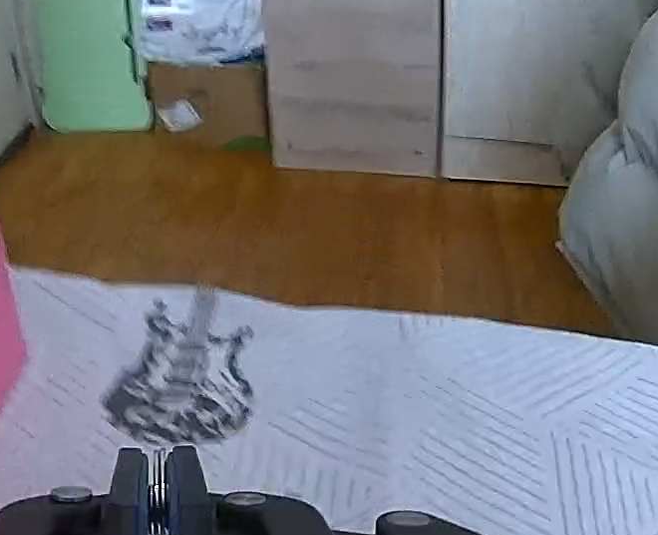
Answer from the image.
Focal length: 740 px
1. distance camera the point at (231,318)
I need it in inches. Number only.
11.2
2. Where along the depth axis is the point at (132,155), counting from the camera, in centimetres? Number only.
216.8
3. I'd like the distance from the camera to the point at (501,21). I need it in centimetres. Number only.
173.1
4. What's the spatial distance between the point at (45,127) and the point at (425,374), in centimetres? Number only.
238.9
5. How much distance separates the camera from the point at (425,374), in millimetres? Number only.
258
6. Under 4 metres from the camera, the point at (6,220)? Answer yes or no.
Yes
